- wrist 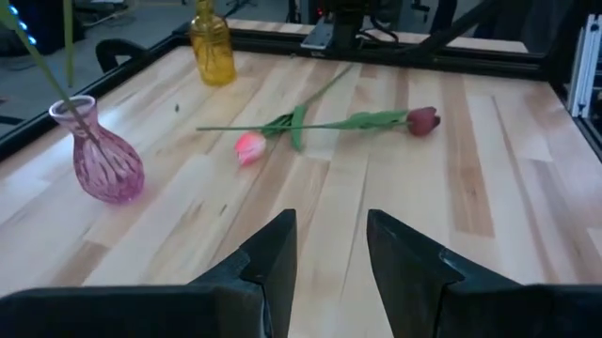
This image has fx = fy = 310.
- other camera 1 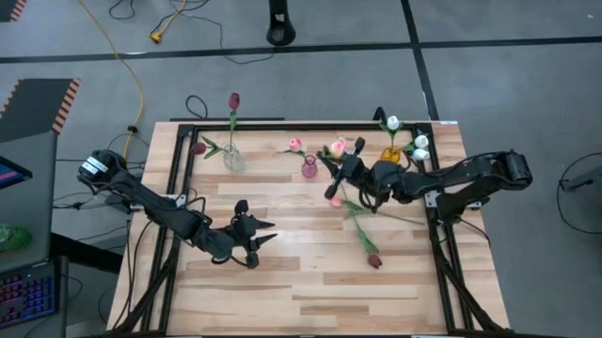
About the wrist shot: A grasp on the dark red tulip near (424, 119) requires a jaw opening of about 1.7 in.
